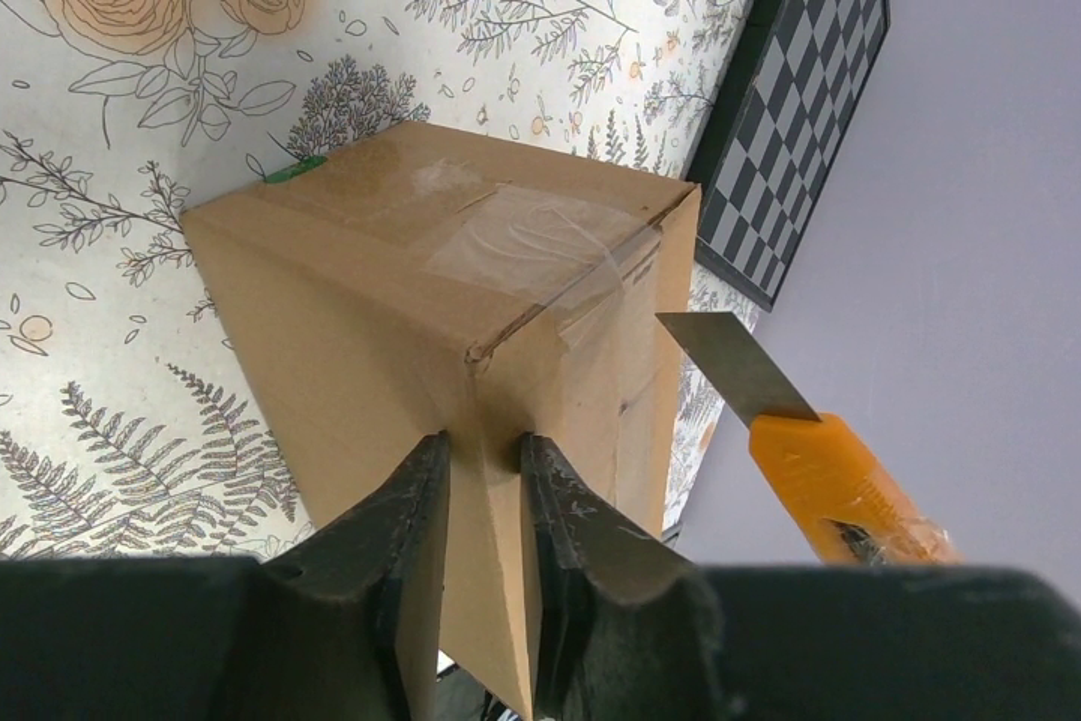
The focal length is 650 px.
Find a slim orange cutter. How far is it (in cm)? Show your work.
Location: (861, 521)
Edge pixels: (766, 476), (834, 415)
Span in pixels = √((834 − 766)² + (476 − 415)²) = 91 px
Real span ≈ 2.0 cm
Depth = focal length × real span / span in pixels = 650 × 2.0 / 91 = 14.3 cm
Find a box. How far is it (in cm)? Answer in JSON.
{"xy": [446, 277], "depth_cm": 14.7}
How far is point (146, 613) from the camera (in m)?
0.032
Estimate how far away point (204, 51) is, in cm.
17.6
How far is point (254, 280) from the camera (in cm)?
17.6
